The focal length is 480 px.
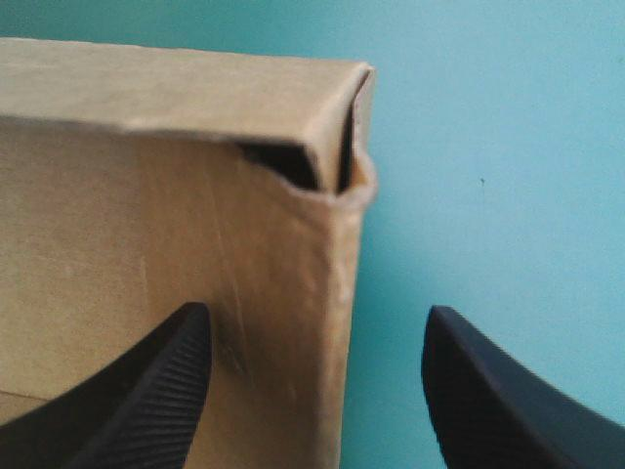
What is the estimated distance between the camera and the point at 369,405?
0.780 feet

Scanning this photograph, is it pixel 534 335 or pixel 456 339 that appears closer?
pixel 456 339

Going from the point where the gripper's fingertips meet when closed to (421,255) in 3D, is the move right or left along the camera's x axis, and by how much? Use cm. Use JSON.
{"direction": "right", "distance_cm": 5.3}

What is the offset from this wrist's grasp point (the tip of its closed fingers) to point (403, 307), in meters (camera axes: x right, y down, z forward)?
(0.044, 0.015, 0.117)

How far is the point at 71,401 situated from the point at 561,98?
240mm

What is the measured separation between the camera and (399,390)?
0.776 ft

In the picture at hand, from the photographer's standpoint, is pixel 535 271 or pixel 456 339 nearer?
pixel 456 339

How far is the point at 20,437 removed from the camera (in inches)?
2.54

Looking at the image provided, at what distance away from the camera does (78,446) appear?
2.46 inches

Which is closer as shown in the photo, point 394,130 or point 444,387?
point 444,387

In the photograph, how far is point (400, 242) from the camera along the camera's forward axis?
0.795 feet

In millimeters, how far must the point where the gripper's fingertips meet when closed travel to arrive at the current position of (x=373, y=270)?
124

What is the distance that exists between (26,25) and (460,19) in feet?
0.791

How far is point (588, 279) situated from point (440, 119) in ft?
0.338

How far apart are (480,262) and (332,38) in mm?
137

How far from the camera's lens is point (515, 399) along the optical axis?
0.079 metres

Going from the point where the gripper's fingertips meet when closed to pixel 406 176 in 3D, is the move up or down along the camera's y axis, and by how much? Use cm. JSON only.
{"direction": "up", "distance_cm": 5.0}

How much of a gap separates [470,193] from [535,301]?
2.33 inches

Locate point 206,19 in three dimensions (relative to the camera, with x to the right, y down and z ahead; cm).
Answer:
(-5.7, -10.5, 26.6)

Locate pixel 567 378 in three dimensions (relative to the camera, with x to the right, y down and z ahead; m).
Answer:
(0.119, 0.078, 0.227)

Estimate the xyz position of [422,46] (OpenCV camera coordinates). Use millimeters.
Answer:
(56, -84, 247)

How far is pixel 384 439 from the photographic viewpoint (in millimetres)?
235

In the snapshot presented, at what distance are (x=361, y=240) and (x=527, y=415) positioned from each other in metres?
0.172

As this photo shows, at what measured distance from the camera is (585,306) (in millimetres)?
228

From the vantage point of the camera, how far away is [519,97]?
0.239m
